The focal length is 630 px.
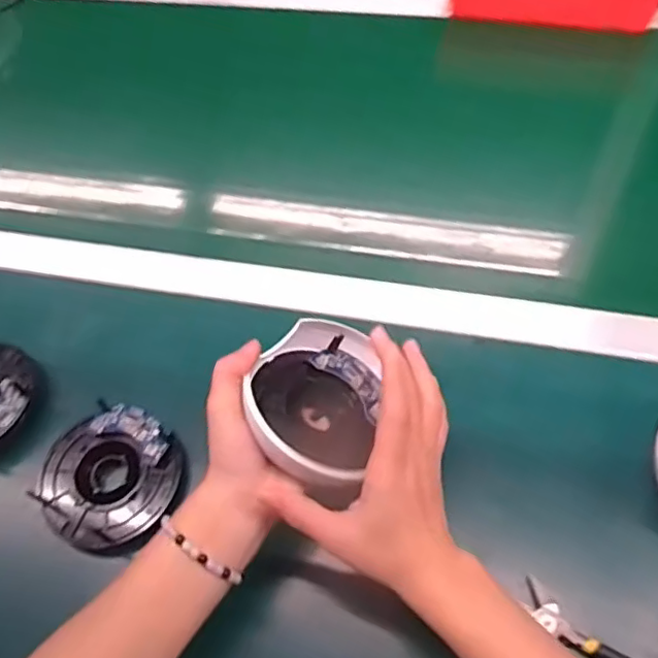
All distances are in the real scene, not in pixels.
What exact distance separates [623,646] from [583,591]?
38 millimetres

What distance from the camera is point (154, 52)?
809 mm

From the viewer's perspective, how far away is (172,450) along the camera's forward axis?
1.517ft

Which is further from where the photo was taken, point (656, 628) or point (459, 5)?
point (459, 5)

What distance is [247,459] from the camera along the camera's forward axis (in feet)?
1.23

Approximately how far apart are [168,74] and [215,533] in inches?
26.28

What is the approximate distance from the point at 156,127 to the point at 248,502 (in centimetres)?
65.1

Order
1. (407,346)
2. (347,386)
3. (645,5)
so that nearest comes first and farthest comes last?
(407,346), (347,386), (645,5)

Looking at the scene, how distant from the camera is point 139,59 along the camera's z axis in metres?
0.81

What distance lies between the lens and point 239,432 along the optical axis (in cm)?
37.6

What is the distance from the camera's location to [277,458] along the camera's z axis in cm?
37.9

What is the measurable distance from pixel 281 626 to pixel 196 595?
0.10 m

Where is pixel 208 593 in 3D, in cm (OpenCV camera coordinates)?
(-6.9, 15.2, 36.2)

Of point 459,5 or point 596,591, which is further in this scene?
point 459,5

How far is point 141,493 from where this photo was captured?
1.485 ft

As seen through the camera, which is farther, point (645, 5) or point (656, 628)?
point (645, 5)

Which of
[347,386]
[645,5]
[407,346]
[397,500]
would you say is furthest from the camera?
[645,5]

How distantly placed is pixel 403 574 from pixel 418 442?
7.3 centimetres

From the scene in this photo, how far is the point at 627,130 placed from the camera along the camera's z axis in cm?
88.5

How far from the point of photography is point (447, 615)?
342 mm

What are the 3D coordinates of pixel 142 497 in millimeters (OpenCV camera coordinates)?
(-133, 121, 451)

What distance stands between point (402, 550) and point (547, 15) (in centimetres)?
65.7

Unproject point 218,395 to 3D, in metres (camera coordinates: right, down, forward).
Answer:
(-0.066, 0.040, 0.376)
